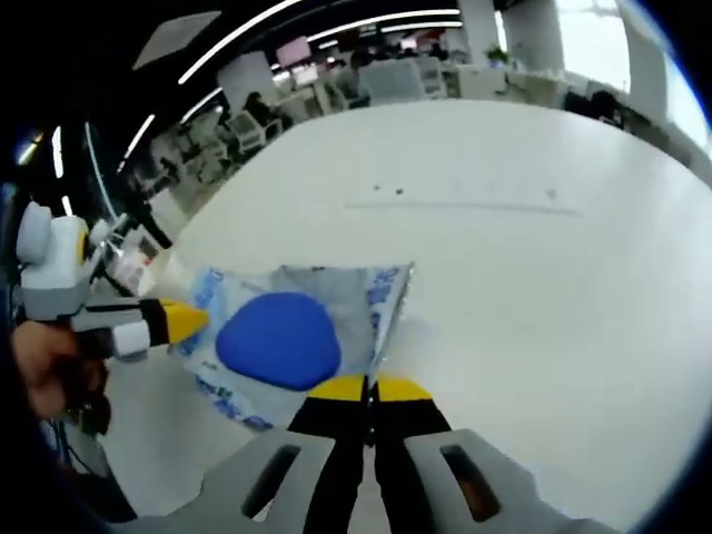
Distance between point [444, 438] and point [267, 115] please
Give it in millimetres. It's about 3213mm.
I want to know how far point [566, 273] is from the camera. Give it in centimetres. It's about 15.5cm away.
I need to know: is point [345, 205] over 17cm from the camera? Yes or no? Yes.
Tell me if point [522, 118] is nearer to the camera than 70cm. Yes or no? Yes.
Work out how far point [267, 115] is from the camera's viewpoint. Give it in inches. I'd say 88.9in.
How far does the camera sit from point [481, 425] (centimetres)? About 11.2cm.
